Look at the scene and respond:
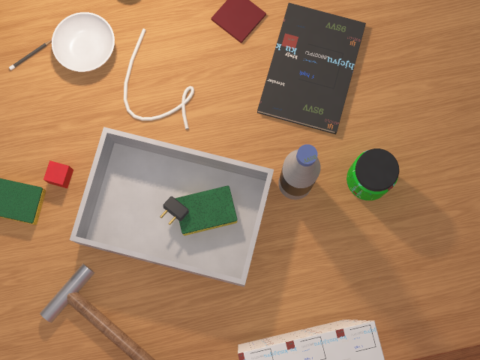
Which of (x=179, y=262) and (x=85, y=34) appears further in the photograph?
(x=85, y=34)

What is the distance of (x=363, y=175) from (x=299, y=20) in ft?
1.087

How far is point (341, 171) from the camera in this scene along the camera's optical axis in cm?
125.5

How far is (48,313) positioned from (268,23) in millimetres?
655

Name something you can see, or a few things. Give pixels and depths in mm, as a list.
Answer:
- hammer (91,313): 1183 mm

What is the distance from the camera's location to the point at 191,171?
1252mm

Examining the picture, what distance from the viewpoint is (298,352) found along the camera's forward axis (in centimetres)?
92.8

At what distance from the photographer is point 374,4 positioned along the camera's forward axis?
1.316m

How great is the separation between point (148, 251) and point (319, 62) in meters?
0.460

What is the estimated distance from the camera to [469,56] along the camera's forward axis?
129.7 centimetres

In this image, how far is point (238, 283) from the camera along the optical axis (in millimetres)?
1154

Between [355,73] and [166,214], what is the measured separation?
434mm

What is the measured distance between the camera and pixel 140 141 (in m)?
1.191

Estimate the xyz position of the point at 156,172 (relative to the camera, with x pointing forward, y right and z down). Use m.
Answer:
(1.252, -0.150, -0.014)

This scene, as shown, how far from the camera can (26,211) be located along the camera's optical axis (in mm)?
1213

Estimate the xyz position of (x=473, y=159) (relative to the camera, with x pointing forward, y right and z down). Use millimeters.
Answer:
(1260, 422, -37)
